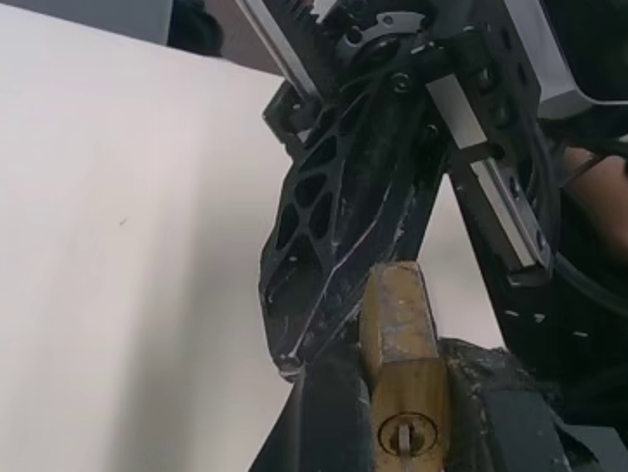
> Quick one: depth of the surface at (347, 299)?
roughly 12.1 cm
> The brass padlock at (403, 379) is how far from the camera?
roughly 8.6 cm
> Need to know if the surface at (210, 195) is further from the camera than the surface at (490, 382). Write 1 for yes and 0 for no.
1
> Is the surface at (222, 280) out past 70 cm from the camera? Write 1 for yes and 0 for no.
0
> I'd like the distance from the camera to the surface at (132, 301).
roughly 29.3 cm
